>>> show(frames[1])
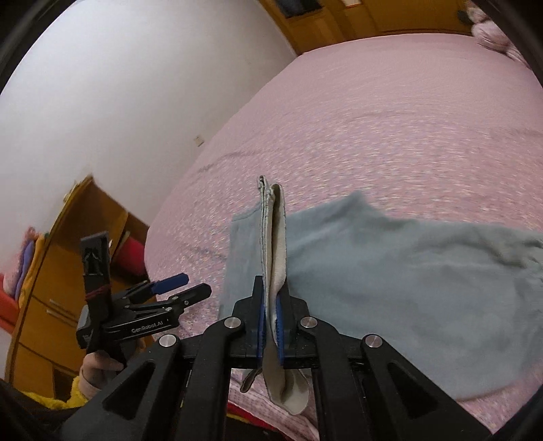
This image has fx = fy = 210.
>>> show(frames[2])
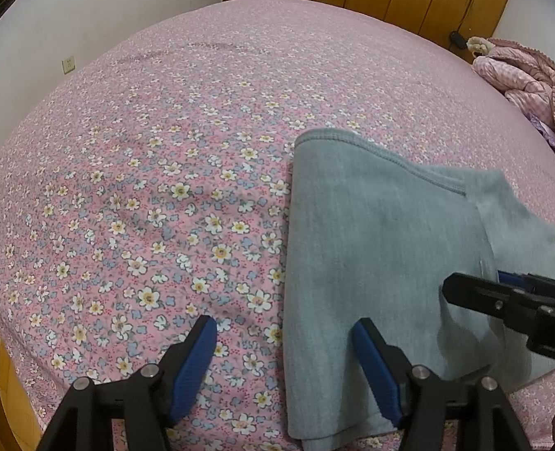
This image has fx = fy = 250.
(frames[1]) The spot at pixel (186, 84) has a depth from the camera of 1.242 meters.
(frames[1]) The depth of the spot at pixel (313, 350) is 0.068 meters.
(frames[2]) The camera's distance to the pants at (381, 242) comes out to 0.126 meters.
